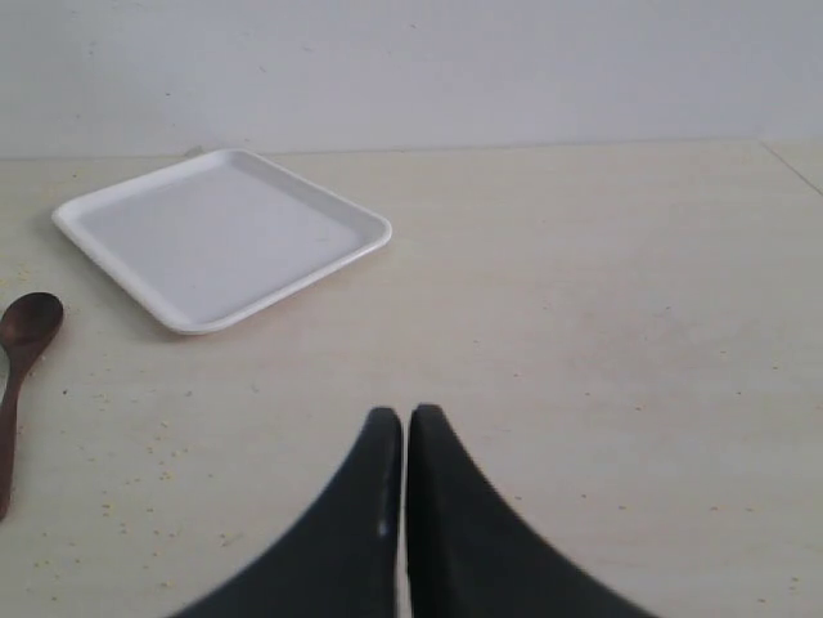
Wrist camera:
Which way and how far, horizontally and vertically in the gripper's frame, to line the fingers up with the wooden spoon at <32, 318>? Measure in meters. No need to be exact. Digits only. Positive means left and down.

0.25, 0.10

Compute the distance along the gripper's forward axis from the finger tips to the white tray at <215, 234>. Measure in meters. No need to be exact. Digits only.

0.41

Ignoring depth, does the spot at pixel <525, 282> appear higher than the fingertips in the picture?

yes

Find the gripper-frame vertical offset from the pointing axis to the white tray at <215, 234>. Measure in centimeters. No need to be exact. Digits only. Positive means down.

8

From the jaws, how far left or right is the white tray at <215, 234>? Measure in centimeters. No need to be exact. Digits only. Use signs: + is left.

16

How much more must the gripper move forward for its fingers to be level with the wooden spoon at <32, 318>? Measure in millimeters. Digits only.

297

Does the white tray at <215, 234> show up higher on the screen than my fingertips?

yes

